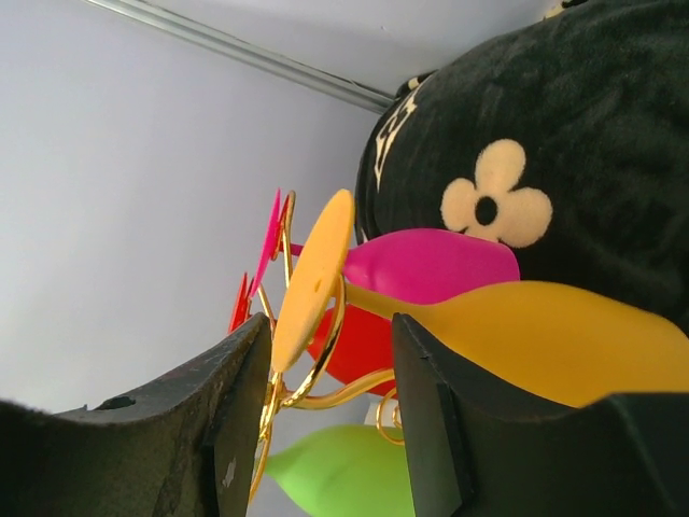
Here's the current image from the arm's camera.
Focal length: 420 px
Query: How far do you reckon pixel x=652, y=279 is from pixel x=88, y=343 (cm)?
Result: 92.3cm
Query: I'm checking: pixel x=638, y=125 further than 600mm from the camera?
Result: Nope.
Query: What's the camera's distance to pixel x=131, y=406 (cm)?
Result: Somewhere near 7.0cm.
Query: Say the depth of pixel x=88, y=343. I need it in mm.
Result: 838mm from the camera.
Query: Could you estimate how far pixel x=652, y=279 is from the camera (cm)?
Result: Estimated at 29.8cm.
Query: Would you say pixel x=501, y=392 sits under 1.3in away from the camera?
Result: Nope.
